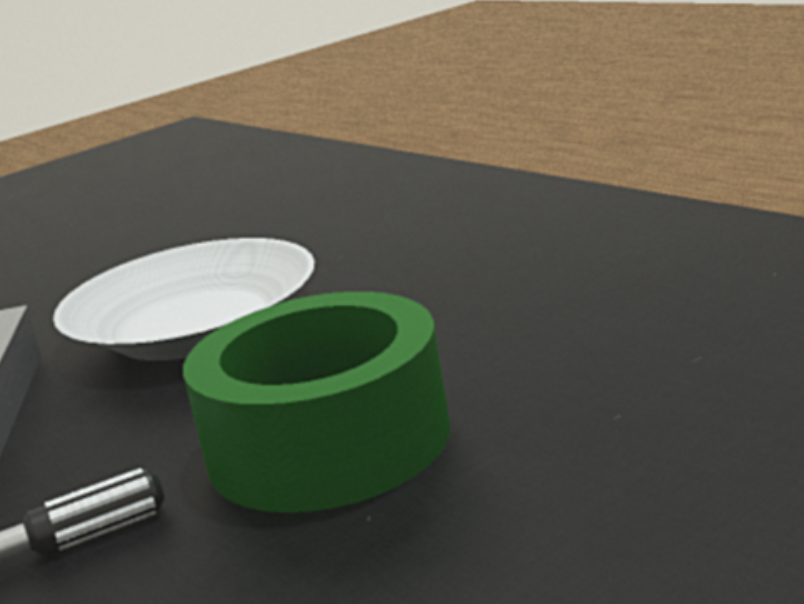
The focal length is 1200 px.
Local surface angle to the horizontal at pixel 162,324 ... 0 degrees
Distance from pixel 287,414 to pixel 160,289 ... 10.9in
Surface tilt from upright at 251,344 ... 0 degrees
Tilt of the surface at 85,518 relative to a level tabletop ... 68 degrees
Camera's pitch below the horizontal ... 22 degrees
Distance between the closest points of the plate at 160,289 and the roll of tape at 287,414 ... 2.2in
